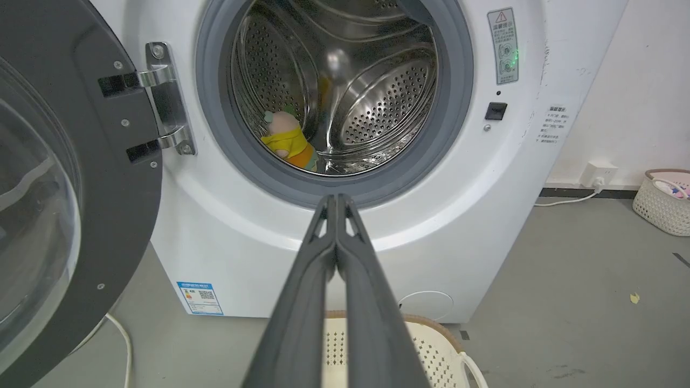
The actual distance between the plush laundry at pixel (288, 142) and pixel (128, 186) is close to 30.1 cm.
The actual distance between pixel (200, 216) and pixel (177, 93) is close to 18.5 cm.
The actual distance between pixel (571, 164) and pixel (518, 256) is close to 47.6 cm.
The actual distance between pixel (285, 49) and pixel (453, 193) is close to 48.8 cm.
